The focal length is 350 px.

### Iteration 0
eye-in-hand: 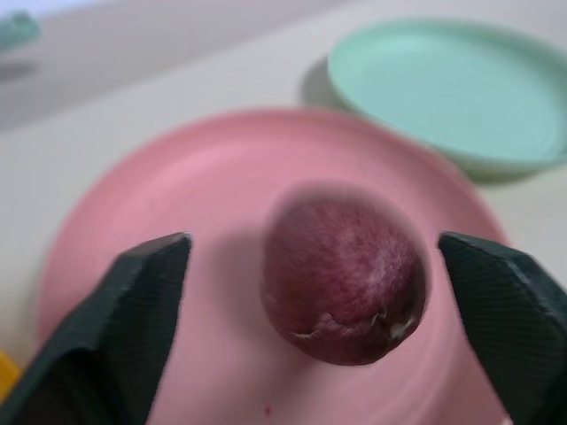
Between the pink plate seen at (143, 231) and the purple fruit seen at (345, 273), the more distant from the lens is the pink plate.
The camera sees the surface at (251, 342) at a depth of 14 cm.
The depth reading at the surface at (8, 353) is 14 cm.

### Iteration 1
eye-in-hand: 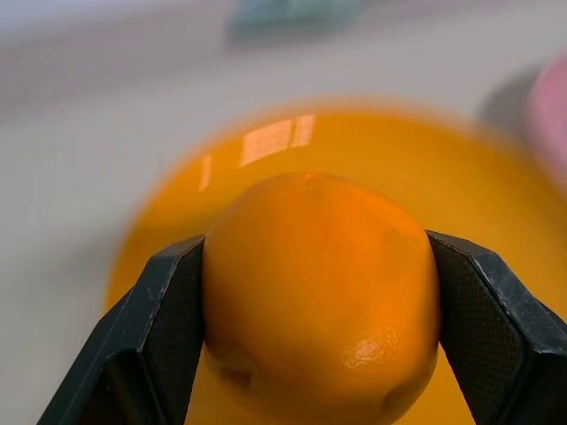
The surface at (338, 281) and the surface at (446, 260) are 3 cm apart.
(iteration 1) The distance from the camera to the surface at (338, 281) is 7 cm.
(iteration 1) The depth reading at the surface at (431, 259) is 9 cm.
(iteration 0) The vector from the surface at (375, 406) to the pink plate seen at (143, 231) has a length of 13 cm.
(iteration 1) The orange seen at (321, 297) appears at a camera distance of 7 cm.
